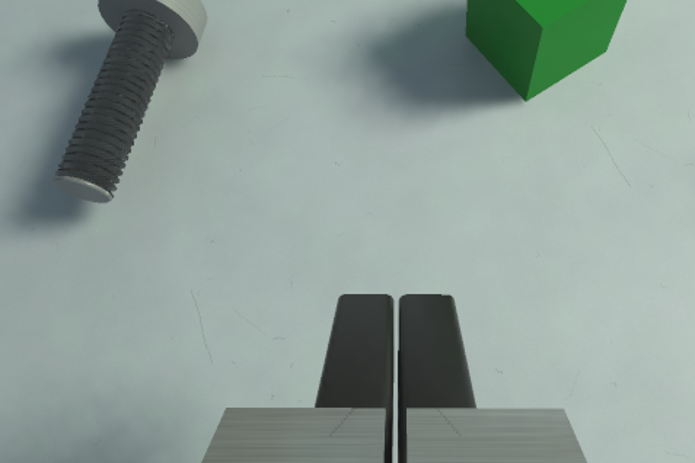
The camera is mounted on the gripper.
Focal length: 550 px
Distance the end effector must still advance to draw level with the block at 542,29, in millimeters? -> About 92 millimeters, forward only.
wrist view, how much up or down to line the jaws with the bolt at 127,82, in millimeters? -> That's 44 millimeters up, gripper frame.
what in-plane offset gets the end effector aligned with the block at 542,29 in the wrist cam view
I need it in millimeters. -> 48 millimeters to the right and 62 millimeters up in the gripper's frame.
The gripper should point straight at the spot at 140,389. How far must it move in each in-plane direction, in millimeters? -> 89 millimeters to the left and 53 millimeters down should do it.
State the lateral offset of the bolt at 127,82 with respect to the gripper tips. I need it in millimeters. -> Roughly 99 millimeters to the left for the bolt at 127,82.
